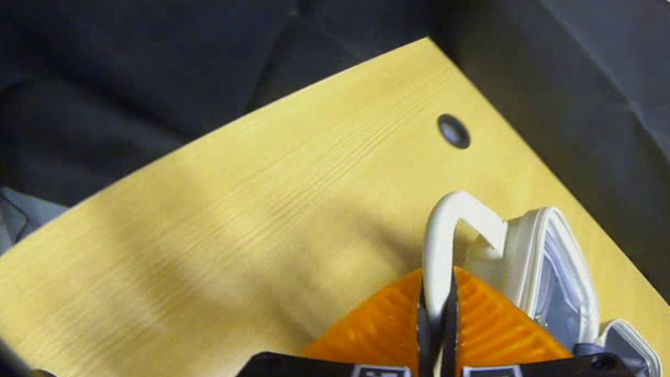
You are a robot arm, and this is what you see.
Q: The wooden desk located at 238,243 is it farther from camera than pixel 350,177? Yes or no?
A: No
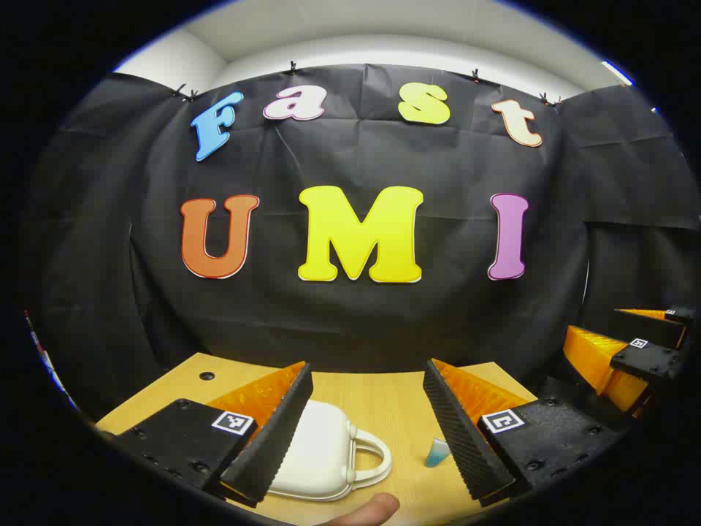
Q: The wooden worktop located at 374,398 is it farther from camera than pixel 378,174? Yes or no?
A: No
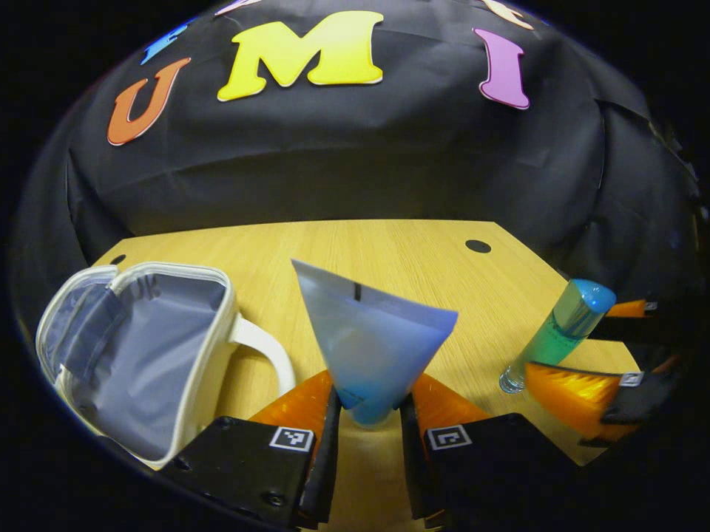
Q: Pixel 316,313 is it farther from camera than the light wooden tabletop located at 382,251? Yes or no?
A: No
